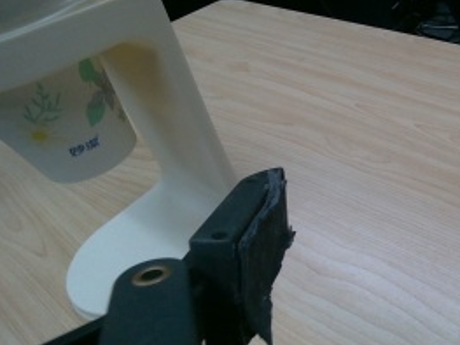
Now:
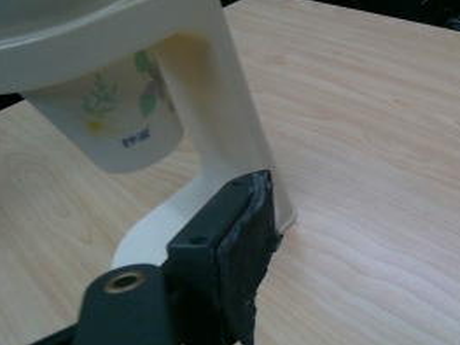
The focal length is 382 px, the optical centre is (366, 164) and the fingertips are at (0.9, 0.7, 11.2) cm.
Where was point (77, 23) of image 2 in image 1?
[14, 33]
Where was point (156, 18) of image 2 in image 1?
[99, 28]
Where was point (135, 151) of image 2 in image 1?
[84, 160]
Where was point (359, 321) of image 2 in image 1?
[317, 320]
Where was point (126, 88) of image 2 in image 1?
[71, 97]
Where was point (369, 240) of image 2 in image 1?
[328, 241]
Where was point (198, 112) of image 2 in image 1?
[151, 120]
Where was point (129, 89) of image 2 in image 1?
[74, 98]
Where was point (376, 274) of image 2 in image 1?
[335, 273]
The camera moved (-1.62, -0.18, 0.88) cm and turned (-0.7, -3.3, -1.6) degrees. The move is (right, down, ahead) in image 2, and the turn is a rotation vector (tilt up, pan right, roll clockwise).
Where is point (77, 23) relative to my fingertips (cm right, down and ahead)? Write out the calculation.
Same point in image 1: (14, 33)
Lens distortion: small
Corrected for the turn = (14, 33) rotated by (0.7, 3.3, 1.6) degrees = (55, 25)
Parallax in x = 55 − 77 = -22 px
Pixels from centre = 55 − 366 = -311 px
Depth = (focal length × move right − pixels from centre × move ahead) / parallax = (382 × (-1.62) − (-311) × 0.88) / (-22) = (-618.84 − (-273.68)) / (-22) = -345.16 / (-22) = 15.7 cm
Right of the camera ≈ -12.0 cm
Down from the camera ≈ -5.9 cm
From the fingertips = (right, down, depth) − fingertips = (-12.0, -5.9, 15.7) − (0.9, 0.7, 11.2) = (-12.9, -6.6, 4.5) cm
Would closing now pinch that exact spot? no
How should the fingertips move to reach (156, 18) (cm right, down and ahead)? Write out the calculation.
Same point in image 1: (99, 28)
Lens distortion: small
Corrected for the turn = (99, 28) rotated by (0.7, 3.3, 1.6) degrees = (133, 21)
Parallax in x = 133 − 156 = -23 px
Pixels from centre = 133 − 366 = -233 px
Depth = (focal length × move right − pixels from centre × move ahead) / parallax = (382 × (-1.62) − (-233) × 0.88) / (-23) = (-618.84 − (-205.04)) / (-23) = -413.8 / (-23) = 18.0 cm
Right of the camera = (x − centre x) × depth / focal length = (156 − 366) × 18.0 / 382 = -9.9 cm
Down from the camera = (y − centre y) × depth / focal length = (18 − 164) × 18.0 / 382 = -6.9 cm
From the fingertips = (right, down, depth) − fingertips = (-9.9, -6.9, 18.0) − (0.9, 0.7, 11.2) = (-10.8, -7.6, 6.8) cm
Would closing now pinch that exact spot? no
